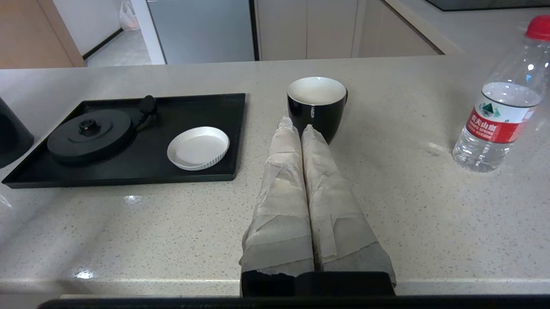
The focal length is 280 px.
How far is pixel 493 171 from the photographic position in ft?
1.323

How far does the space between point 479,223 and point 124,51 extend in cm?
380.1

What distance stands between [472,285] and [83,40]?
12.821 feet

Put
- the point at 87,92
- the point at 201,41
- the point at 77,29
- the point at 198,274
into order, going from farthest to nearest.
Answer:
1. the point at 77,29
2. the point at 201,41
3. the point at 87,92
4. the point at 198,274

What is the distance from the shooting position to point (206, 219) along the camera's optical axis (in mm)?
350

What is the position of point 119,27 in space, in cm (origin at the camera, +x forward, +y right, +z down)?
(378.0, -218.7, -177.1)

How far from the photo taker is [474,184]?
389mm

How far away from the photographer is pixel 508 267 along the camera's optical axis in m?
0.306

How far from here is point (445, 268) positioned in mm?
305

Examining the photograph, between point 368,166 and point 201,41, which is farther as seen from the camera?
point 201,41

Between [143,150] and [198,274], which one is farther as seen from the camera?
[143,150]

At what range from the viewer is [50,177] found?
1.336 feet

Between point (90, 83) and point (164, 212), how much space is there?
0.439m

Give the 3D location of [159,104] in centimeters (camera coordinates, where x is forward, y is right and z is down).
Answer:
(55.4, -23.7, -10.2)

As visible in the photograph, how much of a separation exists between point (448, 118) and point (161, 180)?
49.3 cm

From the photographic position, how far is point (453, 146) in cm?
44.4

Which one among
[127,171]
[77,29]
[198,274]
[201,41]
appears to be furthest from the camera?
[77,29]

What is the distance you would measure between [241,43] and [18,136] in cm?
137.1

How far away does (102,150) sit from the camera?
43.1 centimetres

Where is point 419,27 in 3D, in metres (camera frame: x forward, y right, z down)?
(0.938, 0.482, -0.436)

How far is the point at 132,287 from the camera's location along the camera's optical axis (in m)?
0.300

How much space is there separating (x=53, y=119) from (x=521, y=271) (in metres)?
0.748

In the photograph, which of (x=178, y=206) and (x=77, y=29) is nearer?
(x=178, y=206)
